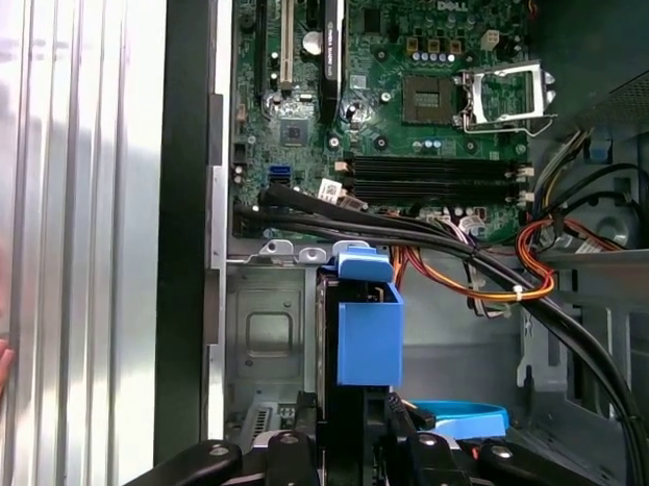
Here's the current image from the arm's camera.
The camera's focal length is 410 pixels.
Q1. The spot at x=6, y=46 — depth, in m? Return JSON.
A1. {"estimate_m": 0.343}

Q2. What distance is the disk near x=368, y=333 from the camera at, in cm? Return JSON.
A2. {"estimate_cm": 12.0}

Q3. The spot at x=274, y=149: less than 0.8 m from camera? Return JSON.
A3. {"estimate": true}

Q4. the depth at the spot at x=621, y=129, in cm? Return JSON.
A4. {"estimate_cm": 33.7}

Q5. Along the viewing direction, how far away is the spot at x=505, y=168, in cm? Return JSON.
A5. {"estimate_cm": 33.8}

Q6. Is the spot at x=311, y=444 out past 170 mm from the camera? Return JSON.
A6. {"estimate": false}

